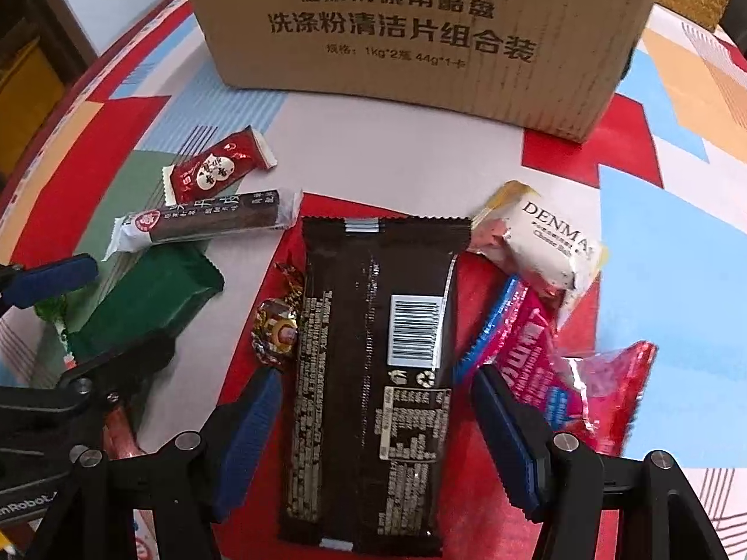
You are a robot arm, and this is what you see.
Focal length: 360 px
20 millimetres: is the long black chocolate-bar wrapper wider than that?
Yes.
